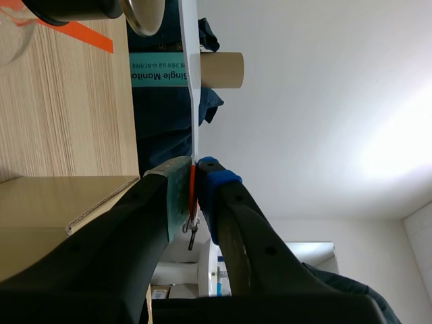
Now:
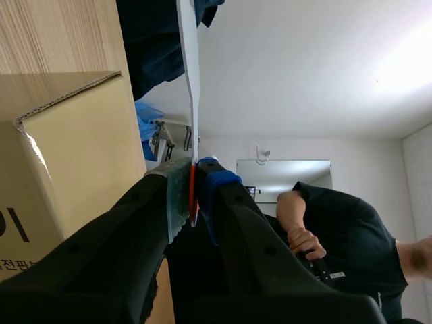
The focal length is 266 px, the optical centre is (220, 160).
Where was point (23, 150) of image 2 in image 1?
hidden
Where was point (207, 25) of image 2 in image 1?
[209, 122]
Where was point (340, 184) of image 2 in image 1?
[346, 268]
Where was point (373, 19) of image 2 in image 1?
[354, 114]
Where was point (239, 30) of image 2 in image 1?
[237, 122]
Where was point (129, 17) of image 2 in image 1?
[142, 120]
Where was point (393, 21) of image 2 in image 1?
[372, 115]
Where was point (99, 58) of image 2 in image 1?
[115, 155]
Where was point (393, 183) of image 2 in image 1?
[402, 267]
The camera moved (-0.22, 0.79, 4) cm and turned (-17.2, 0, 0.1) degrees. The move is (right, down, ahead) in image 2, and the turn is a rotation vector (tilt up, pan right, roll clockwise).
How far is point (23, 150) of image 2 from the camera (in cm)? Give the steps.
Same point in image 1: hidden, so can't triangulate
Depth by eye ≈ 9.8 cm
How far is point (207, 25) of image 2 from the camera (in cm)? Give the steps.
Same point in image 1: (209, 122)
Lens distortion: small
Without the rotation = (209, 122) rotated by (17.2, 0, -0.1) degrees = (208, 34)
Disparity in y = 34 − 25 = 9 px, too small to triangulate
Depth by eye ≈ 61.6 cm
